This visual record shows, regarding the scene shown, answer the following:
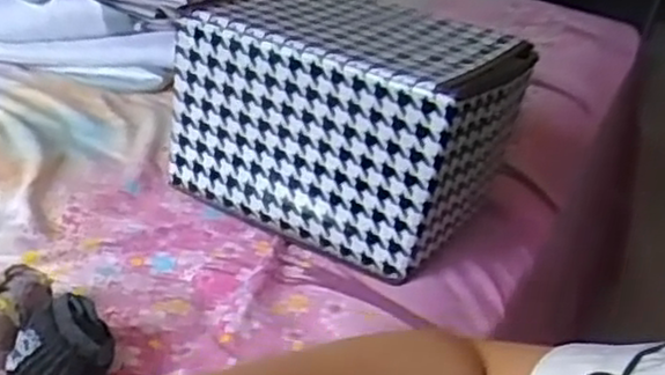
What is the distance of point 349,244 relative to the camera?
2.297ft

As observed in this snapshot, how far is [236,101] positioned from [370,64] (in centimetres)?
12.9

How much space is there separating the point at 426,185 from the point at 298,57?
0.492ft

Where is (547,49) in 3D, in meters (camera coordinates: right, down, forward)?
(0.355, -0.229, 1.404)

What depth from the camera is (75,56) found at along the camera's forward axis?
39.55 inches

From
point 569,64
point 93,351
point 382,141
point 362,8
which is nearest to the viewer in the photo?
point 93,351

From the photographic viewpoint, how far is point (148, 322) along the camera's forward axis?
0.590 meters

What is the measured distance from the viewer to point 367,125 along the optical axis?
671mm

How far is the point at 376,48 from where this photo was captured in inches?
28.09

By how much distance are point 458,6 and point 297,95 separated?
88.6cm

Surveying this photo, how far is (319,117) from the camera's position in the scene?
689mm

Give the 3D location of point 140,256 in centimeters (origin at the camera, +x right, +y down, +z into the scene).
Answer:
(-15.7, 5.6, 66.8)

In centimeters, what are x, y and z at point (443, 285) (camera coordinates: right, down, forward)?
(9.3, 8.2, 70.0)

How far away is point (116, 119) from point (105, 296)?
0.327 metres

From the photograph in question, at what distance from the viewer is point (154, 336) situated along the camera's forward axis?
1.901ft

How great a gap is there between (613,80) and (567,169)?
21.0cm

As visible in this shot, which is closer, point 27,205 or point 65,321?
point 65,321

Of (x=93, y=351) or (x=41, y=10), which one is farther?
(x=41, y=10)

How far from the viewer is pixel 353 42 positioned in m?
0.713

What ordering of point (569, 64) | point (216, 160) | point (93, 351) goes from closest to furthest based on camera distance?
1. point (93, 351)
2. point (216, 160)
3. point (569, 64)

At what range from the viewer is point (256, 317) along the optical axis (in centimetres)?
61.4

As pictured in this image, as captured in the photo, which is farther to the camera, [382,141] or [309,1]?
[309,1]

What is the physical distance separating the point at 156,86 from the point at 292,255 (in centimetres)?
38.1
